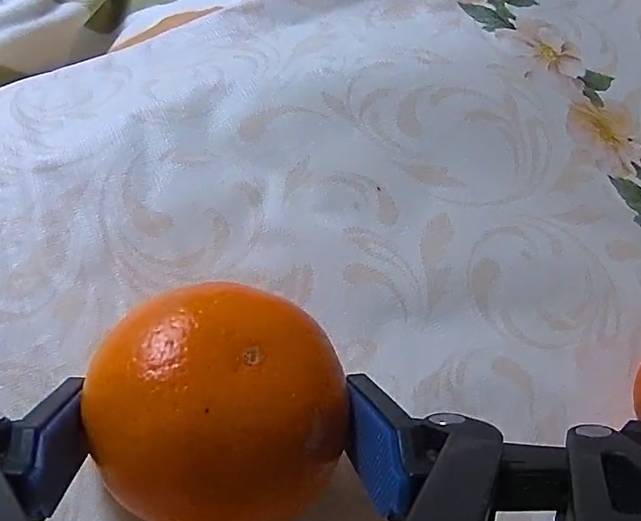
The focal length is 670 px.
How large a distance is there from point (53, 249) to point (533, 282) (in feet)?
0.471

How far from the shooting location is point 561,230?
209 mm

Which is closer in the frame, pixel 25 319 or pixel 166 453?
pixel 166 453

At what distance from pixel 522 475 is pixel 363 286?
97 millimetres

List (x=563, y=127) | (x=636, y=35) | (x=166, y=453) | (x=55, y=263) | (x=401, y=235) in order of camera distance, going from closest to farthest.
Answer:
(x=166, y=453) → (x=55, y=263) → (x=401, y=235) → (x=563, y=127) → (x=636, y=35)

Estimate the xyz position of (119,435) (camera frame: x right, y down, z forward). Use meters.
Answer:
(-0.037, 0.034, 0.120)

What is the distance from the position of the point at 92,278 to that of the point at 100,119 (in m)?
0.060

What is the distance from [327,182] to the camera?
0.206 metres

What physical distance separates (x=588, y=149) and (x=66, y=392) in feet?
0.628

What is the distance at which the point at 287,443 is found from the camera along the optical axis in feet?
0.400

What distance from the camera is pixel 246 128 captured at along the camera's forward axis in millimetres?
213

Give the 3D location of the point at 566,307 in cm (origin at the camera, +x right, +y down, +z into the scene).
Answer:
(7.6, 1.5, 19.6)

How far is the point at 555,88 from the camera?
240 mm

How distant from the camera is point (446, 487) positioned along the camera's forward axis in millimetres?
86

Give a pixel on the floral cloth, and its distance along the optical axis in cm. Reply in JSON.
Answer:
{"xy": [308, 169], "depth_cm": 20.8}

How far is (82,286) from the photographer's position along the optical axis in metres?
0.177

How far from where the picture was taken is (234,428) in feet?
0.387

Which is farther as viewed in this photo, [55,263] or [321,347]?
[55,263]
